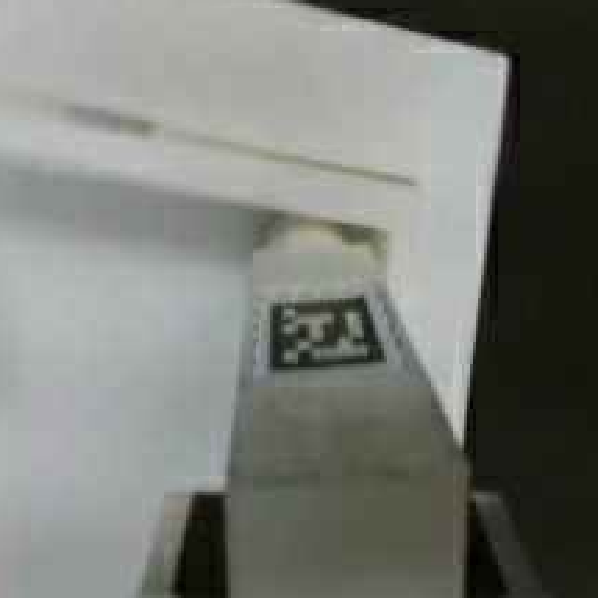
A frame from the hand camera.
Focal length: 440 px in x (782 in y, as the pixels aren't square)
Query: Check which of the point at <479, 95> and the point at <482, 310> is farther from the camera.
a) the point at <479, 95>
b) the point at <482, 310>
Result: b)
Query: Which is farther out, the point at <582, 262> or the point at <429, 318>?
a) the point at <582, 262>
b) the point at <429, 318>
Result: a)
Query: The point at <43, 104> further away than the point at <566, 449>?
a) No
b) Yes
Result: a)
Query: From the camera, how far is the point at <109, 162>?
a) 5.9 centimetres
b) 21.2 centimetres
c) 40.4 centimetres
d) 11.2 centimetres
Result: d)
Query: Any idea how far the point at <109, 162> is from the point at <566, 449>?
a) 7.0 centimetres
b) 16.2 centimetres
c) 10.7 centimetres
d) 4.6 centimetres
Result: b)
